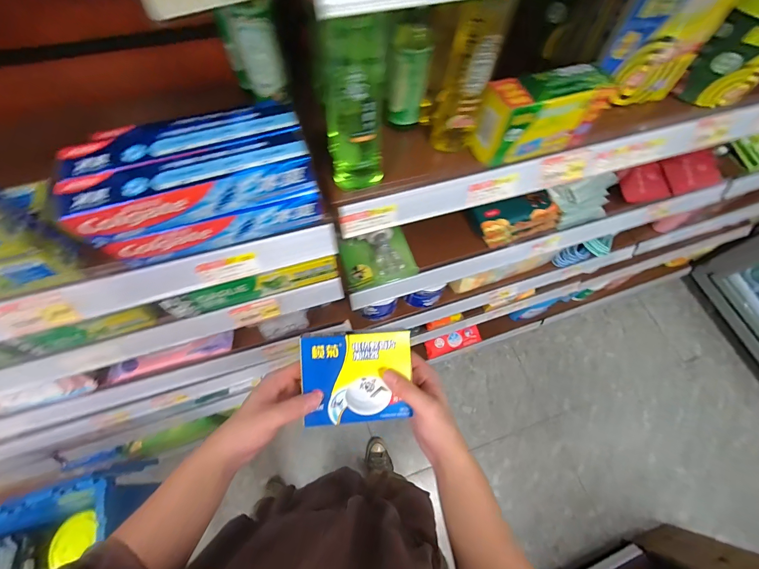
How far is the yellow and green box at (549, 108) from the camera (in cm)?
37.1
